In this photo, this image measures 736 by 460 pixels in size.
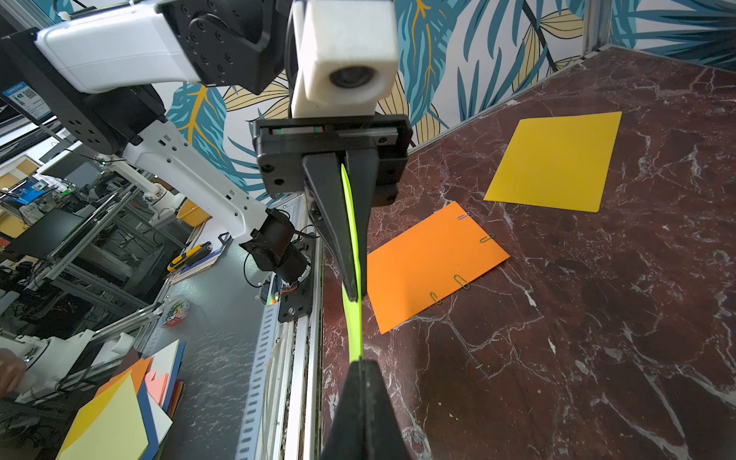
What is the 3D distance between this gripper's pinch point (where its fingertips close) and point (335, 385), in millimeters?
321

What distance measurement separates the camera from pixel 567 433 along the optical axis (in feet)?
0.783

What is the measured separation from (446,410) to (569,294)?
0.629ft

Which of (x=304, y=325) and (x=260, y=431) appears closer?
(x=260, y=431)

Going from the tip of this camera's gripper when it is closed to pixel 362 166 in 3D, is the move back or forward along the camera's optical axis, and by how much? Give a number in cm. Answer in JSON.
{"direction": "forward", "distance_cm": 5.6}

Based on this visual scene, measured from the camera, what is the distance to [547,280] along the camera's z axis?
32.5cm

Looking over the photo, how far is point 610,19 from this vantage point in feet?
1.789

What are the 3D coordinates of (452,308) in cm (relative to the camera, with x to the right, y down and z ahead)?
(12.6, 10.6, 35.9)

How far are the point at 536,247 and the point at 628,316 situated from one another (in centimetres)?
11.3

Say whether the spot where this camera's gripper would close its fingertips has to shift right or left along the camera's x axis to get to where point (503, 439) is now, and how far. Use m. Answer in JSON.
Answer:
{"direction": "right", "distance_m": 0.140}

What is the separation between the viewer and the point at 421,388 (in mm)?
317

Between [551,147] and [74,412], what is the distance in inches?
46.03

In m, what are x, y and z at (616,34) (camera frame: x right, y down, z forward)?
(0.540, -0.379, 0.546)

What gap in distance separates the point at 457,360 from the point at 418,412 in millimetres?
73

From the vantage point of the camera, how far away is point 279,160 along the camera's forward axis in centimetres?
15.1

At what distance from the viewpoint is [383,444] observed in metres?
0.060

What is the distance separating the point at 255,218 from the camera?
42.7 centimetres

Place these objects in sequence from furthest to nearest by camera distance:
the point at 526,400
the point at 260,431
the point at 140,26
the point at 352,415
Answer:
the point at 260,431 → the point at 526,400 → the point at 140,26 → the point at 352,415

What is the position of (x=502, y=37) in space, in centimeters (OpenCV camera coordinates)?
(32.0, -39.9, 58.5)

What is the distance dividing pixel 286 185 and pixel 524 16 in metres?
0.691

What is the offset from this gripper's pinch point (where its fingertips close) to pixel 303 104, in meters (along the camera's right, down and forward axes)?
(-0.033, -0.114, 0.050)

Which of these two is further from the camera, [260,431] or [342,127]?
[260,431]

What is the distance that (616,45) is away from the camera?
0.537 m

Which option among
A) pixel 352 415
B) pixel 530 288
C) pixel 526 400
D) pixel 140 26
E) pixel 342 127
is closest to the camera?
pixel 352 415

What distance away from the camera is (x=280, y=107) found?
2.080 ft

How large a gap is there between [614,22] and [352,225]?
0.779 meters

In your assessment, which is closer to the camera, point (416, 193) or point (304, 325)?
point (304, 325)
